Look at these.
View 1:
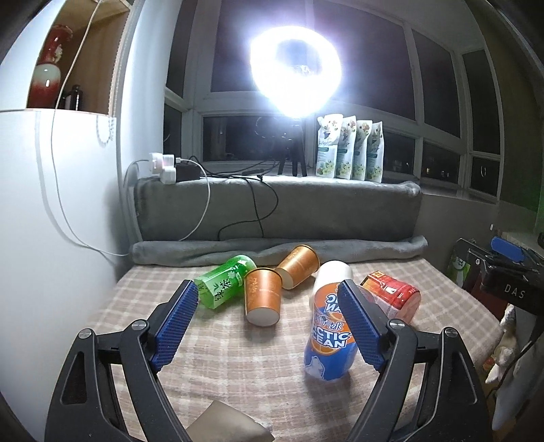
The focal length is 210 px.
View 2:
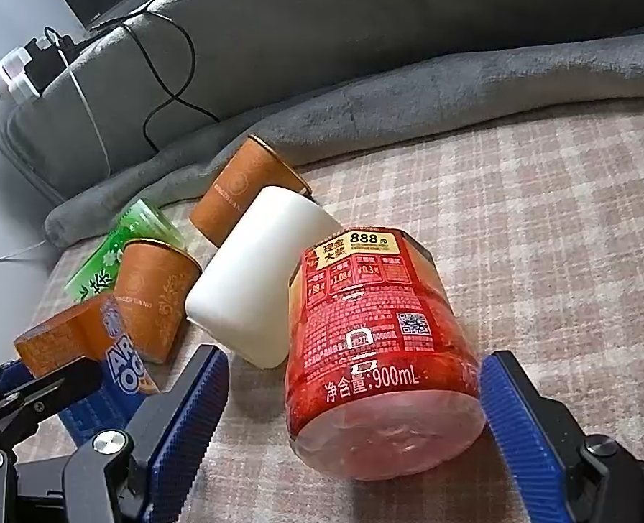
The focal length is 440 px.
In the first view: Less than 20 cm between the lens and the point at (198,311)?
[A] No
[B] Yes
A
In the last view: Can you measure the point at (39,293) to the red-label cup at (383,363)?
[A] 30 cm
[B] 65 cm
B
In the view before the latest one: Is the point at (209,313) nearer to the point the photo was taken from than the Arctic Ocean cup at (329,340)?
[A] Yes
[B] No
B
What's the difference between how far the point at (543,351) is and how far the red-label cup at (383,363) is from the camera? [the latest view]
5 cm.
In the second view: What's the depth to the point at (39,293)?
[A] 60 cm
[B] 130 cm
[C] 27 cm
A
